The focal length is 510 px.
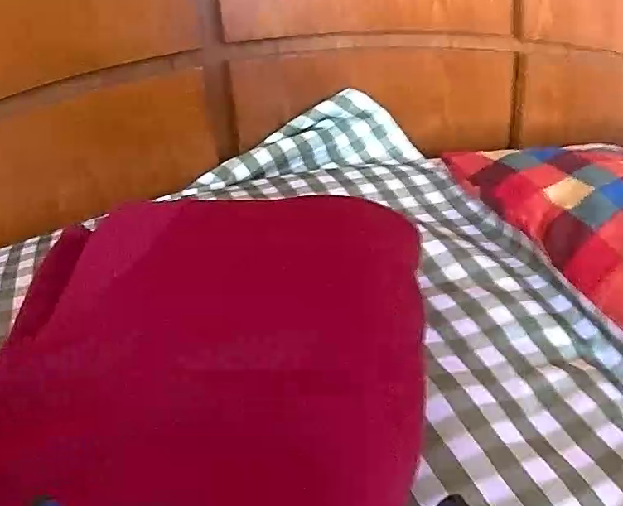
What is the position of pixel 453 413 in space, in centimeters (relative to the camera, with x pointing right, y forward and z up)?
(8.1, 27.2, -8.6)

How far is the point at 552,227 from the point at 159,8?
15.72 inches

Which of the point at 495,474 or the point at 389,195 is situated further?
the point at 389,195

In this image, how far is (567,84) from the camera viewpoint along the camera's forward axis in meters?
0.67

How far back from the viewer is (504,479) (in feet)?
0.74

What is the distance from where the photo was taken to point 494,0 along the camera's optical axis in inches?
22.20

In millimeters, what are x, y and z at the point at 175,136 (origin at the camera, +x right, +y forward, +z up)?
(-135, 512, 124)

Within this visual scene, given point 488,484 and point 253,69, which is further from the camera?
point 253,69

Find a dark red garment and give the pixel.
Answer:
(212, 393)

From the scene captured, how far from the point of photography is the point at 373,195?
51.1 centimetres

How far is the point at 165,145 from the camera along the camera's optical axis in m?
0.51

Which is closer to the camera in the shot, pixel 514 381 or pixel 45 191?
pixel 514 381

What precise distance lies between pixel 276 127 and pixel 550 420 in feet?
1.32

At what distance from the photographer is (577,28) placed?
0.63 metres

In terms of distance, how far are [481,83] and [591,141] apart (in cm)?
26.5

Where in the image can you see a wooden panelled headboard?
(162, 21)

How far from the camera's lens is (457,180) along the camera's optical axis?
526 millimetres

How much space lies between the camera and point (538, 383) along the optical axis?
0.29m

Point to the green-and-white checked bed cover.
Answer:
(577, 410)

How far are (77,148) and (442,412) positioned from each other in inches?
16.43
